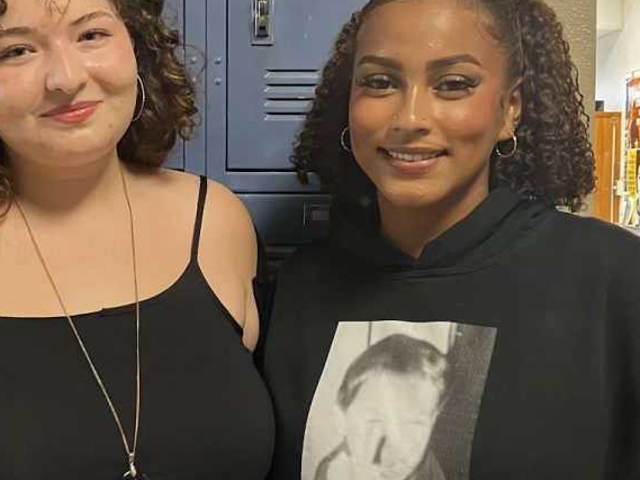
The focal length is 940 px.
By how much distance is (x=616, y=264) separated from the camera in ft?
3.75

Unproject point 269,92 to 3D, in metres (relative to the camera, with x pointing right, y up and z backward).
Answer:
(-0.09, 0.27, -1.70)

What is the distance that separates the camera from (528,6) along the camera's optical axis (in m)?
1.27

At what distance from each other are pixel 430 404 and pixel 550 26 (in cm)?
53

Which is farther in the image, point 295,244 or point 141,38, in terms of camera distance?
point 295,244

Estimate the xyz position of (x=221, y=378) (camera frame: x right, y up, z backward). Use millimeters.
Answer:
(-128, -179, -1199)

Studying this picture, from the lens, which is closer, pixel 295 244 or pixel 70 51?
pixel 70 51

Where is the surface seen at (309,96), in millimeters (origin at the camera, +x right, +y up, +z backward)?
(-20, 261, -1705)

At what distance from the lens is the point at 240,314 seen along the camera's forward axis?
132 centimetres

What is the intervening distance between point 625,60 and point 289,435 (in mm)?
6833

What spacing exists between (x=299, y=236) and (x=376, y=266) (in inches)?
18.6

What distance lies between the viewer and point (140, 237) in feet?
4.22

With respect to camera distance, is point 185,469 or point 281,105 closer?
point 185,469

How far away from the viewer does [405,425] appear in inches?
45.3

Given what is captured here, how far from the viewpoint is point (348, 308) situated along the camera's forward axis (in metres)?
1.24

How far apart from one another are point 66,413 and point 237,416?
0.70 ft

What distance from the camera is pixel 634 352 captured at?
111 cm

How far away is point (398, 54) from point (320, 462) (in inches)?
20.7

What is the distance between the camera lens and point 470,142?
3.85ft

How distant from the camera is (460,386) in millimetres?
1145

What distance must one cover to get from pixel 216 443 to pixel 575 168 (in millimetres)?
597
